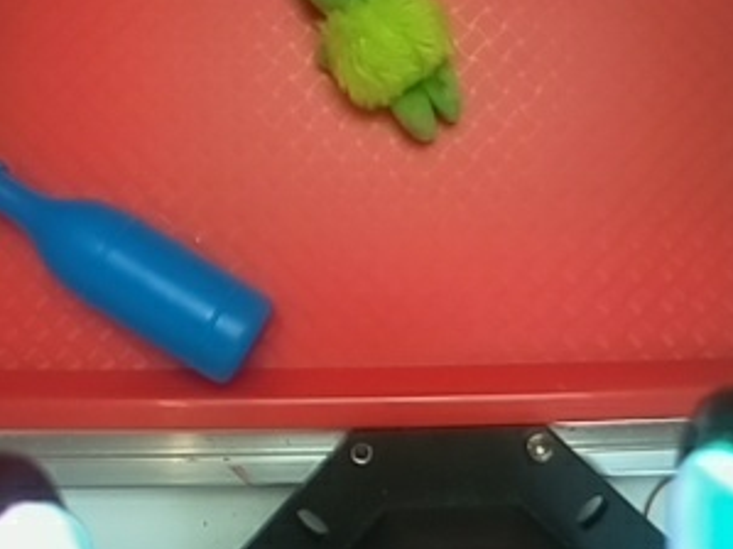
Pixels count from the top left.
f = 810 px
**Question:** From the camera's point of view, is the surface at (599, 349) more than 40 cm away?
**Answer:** No

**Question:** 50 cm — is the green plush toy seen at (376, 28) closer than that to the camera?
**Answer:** Yes

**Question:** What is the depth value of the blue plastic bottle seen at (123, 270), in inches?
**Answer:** 10 in

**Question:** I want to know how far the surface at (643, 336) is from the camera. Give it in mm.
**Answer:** 286 mm

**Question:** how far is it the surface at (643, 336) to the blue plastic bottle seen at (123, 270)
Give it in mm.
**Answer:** 179 mm

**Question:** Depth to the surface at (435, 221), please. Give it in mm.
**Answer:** 285 mm

